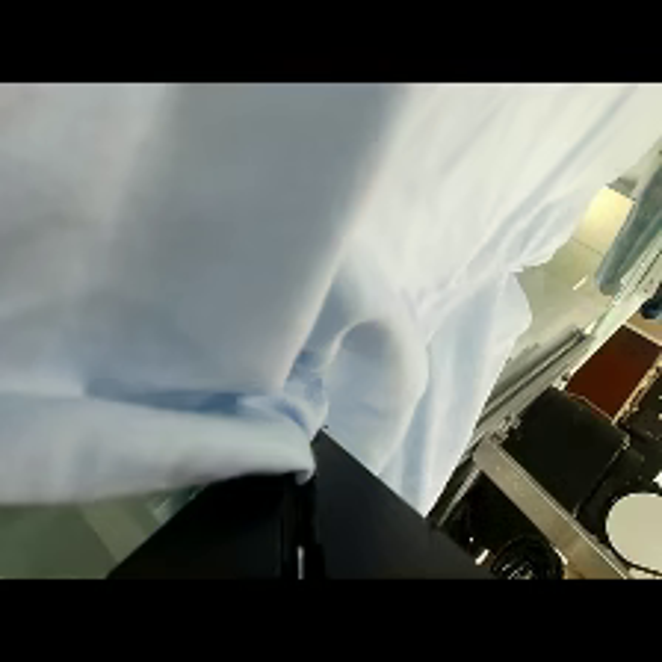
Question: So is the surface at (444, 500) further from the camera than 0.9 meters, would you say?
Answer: no

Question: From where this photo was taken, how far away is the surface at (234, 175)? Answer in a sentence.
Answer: It's roughly 0.122 meters from the lens.

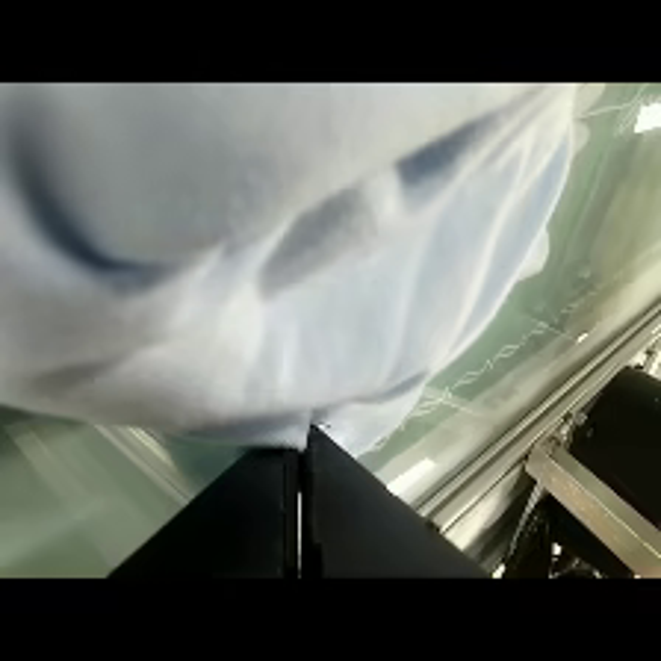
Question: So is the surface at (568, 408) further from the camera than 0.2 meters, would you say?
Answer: yes

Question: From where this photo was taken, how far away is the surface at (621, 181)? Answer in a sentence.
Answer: It's roughly 0.349 meters from the lens.

